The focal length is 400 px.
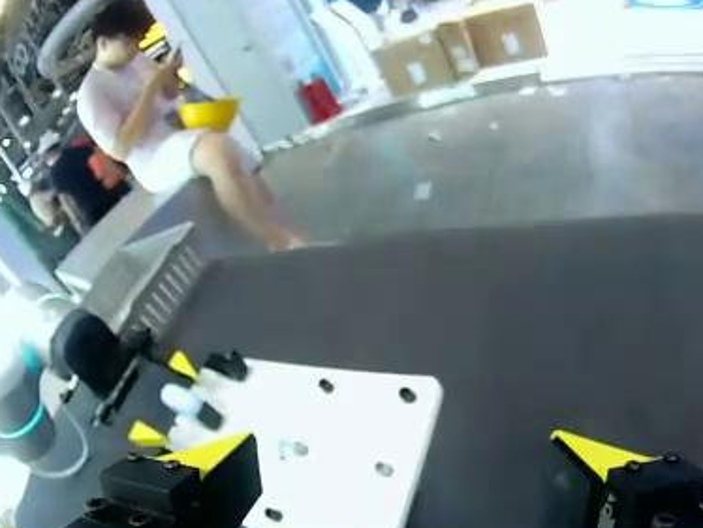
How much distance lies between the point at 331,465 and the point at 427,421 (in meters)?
0.082

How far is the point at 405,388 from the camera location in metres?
0.290

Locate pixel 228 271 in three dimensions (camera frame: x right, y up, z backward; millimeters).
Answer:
(-196, -9, -611)

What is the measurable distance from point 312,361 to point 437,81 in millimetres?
3074

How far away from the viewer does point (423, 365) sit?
31.1cm

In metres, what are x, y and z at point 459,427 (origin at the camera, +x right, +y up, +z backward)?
(0.074, -0.115, -0.256)

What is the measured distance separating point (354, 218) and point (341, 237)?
14.7cm

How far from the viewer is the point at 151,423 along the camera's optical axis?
435 mm

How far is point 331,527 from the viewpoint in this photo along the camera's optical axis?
0.781 feet

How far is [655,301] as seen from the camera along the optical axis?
235 millimetres

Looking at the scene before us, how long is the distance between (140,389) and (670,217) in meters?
0.680

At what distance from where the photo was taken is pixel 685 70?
1.692 m

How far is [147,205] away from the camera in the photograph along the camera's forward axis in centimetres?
134.5

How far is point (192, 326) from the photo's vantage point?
549mm

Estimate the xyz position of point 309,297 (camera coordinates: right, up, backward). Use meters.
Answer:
(-0.049, -0.038, -0.455)

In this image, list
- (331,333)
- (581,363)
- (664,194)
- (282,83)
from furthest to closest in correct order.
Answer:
1. (282,83)
2. (664,194)
3. (331,333)
4. (581,363)

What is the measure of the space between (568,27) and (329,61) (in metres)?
2.199

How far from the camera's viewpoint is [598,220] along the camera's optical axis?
0.321m

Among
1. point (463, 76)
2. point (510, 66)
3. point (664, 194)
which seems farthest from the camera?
point (463, 76)

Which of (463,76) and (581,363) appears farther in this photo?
(463,76)

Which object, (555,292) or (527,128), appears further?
(527,128)

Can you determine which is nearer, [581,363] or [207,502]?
[207,502]

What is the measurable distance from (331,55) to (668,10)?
3282 mm
